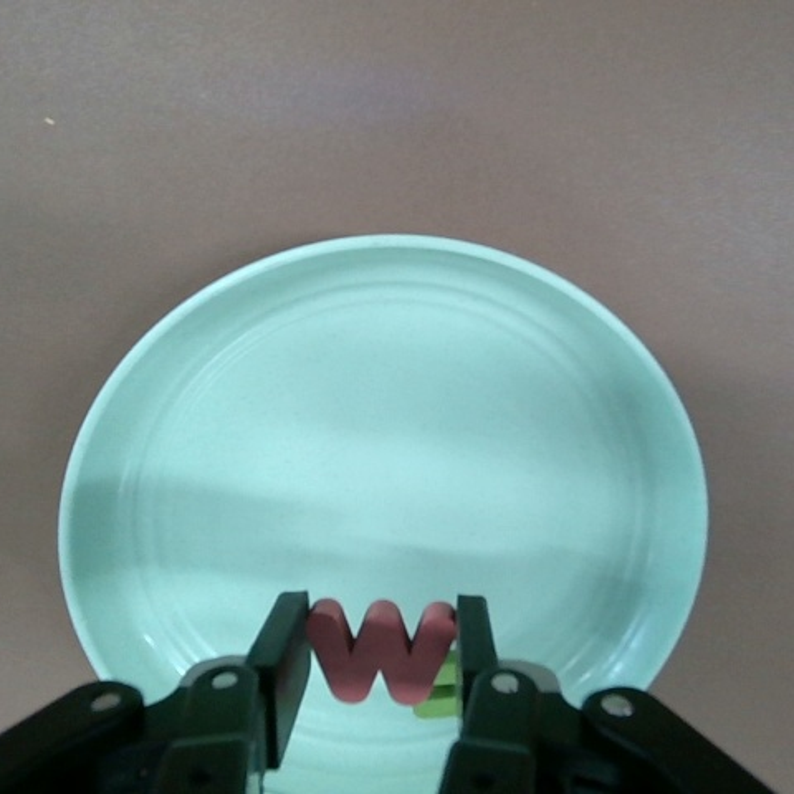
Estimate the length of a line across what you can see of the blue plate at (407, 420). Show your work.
Physical span: about 18.7 cm
Edge pixels: (68, 466), (702, 469)
Span in the image = sqrt((702 - 68)^2 + (469 - 466)^2) = 634 px
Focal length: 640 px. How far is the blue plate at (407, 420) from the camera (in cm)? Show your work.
Depth = focal length * physical span / span in the image = 640 * 18.7 / 634 = 18.9 cm
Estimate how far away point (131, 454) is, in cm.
19.2
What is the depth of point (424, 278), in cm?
18.9
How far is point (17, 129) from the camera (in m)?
0.181
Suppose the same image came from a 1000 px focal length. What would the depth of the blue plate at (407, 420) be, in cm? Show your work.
Depth = focal length * physical span / span in the image = 1000 * 18.7 / 634 = 29.5 cm
